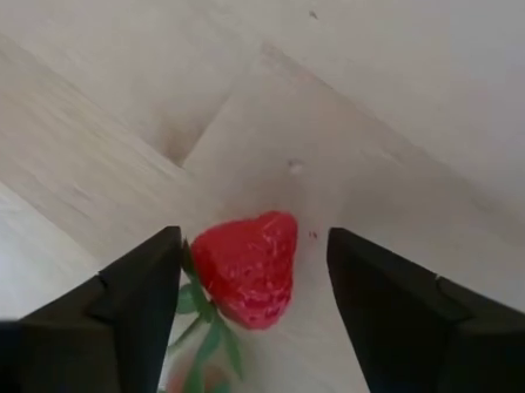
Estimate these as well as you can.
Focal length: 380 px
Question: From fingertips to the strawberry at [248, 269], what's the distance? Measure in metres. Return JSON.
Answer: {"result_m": 0.014}

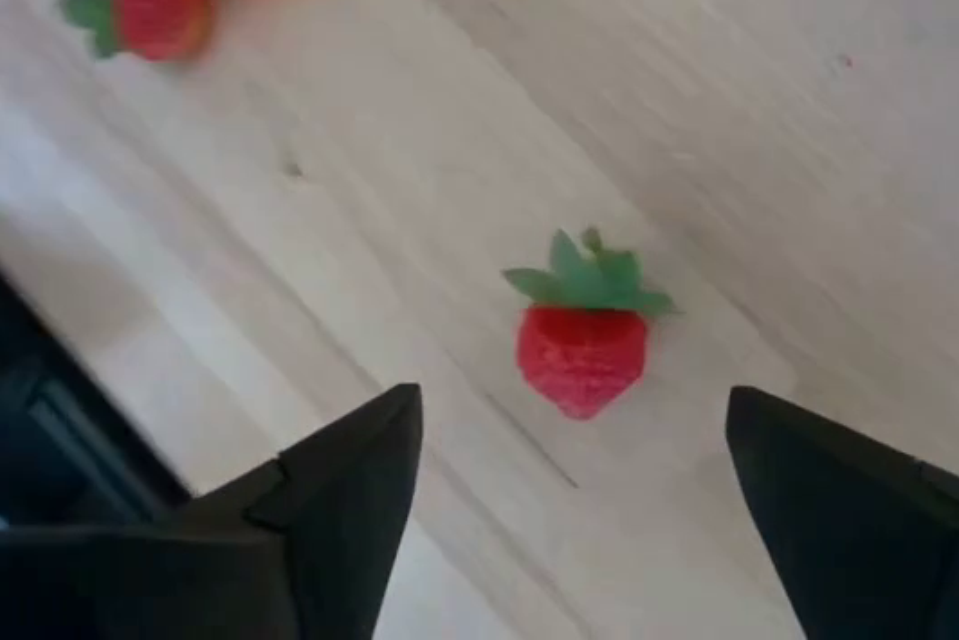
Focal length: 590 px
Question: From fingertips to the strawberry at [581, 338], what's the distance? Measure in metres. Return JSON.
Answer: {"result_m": 0.034}

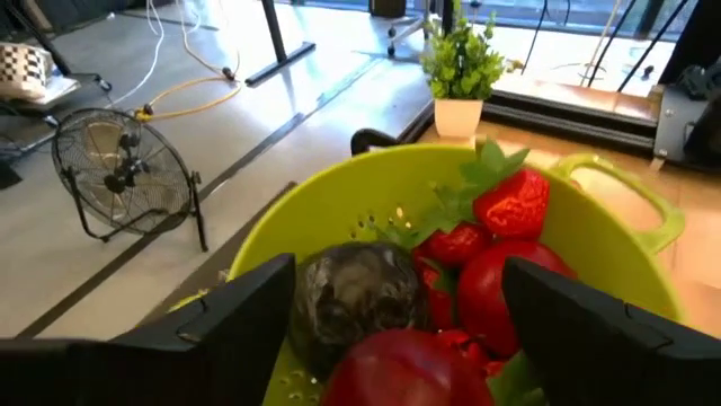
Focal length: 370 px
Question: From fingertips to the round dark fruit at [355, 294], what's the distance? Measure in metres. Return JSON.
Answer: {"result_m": 0.020}

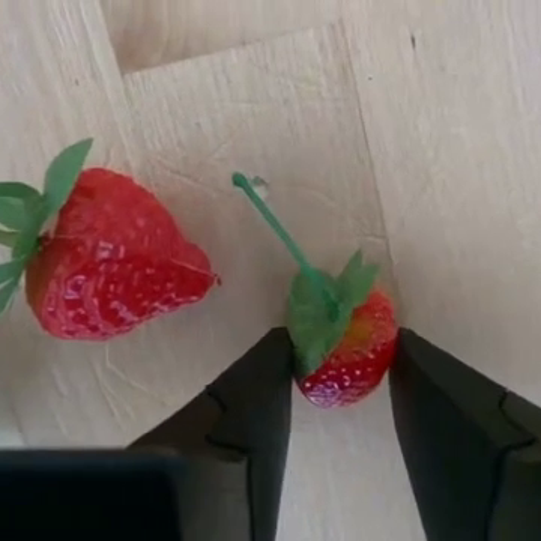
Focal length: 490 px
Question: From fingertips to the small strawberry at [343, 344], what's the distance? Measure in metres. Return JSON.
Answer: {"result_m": 0.017}

